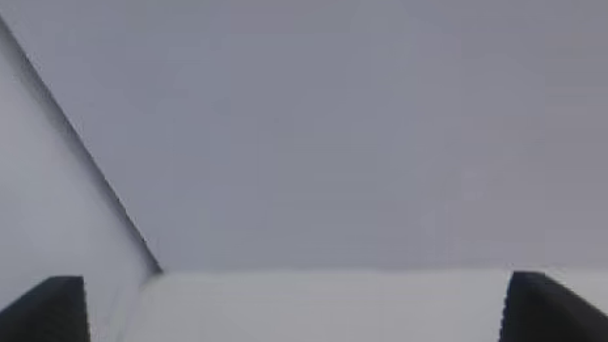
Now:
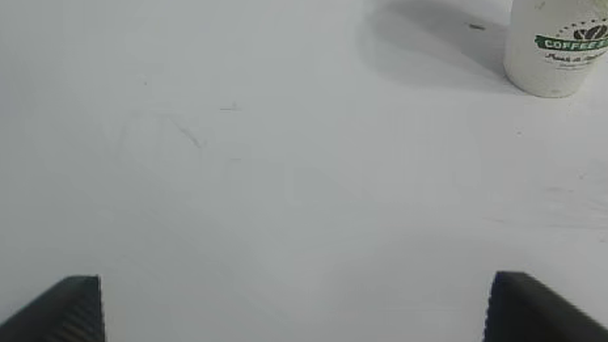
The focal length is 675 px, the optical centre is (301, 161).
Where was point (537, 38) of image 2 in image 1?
out of view
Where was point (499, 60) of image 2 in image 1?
out of view
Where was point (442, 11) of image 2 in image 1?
out of view
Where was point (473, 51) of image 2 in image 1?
out of view
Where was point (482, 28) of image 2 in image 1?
out of view
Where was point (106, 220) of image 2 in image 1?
out of view
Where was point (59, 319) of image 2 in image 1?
on the gripper
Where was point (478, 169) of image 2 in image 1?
out of view
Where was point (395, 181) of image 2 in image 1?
out of view
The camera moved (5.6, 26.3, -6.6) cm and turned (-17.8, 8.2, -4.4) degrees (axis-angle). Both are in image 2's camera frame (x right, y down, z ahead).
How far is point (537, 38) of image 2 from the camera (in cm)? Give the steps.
Match in image 1: out of view, so can't triangulate
Estimated depth ≈ 41.3 cm
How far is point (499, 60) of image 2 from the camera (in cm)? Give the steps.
Match in image 1: out of view, so can't triangulate
Estimated depth ≈ 48.0 cm
